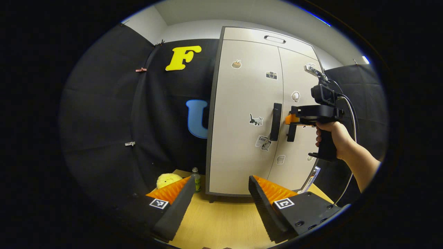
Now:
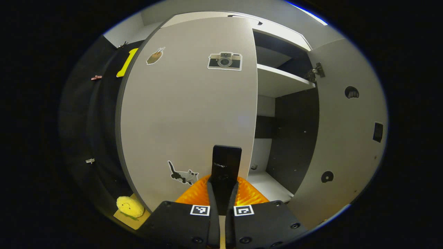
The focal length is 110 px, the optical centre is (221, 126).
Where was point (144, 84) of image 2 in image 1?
[236, 77]
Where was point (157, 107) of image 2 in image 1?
[245, 89]
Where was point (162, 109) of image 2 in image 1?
[248, 90]
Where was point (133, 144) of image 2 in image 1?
[229, 106]
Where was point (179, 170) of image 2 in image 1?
[254, 119]
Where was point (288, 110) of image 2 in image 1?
hidden
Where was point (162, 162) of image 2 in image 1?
[245, 115]
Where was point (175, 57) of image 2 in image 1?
[250, 67]
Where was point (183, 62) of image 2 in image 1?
[254, 70]
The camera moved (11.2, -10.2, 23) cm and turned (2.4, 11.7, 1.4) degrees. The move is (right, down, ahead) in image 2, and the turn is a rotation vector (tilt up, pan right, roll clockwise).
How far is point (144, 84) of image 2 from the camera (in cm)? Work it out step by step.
Match in image 1: (236, 77)
Lens distortion: too large to triangulate
Estimated depth ≈ 15.0 cm
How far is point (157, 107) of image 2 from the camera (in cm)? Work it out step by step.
Match in image 1: (245, 89)
Lens distortion: too large to triangulate
Estimated depth ≈ 15.8 cm
